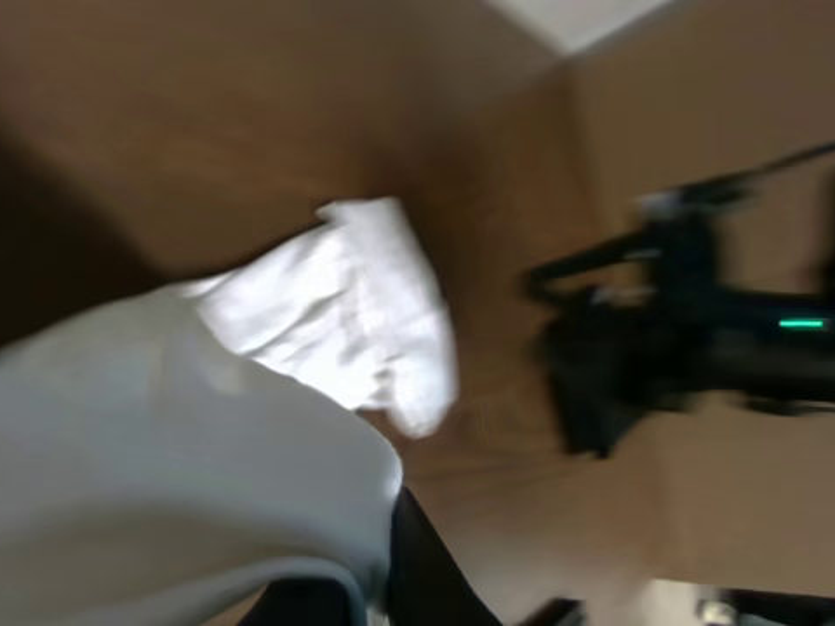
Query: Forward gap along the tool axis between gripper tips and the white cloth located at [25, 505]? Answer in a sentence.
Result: Along the gripper's pointing direction, the white cloth located at [25, 505] lies ahead of the fingertips by 0.08 metres.
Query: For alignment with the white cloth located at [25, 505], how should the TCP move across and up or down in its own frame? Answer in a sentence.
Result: The sideways and vertical offset from the gripper's axis to the white cloth located at [25, 505] is 0.12 metres left and 0.08 metres down.
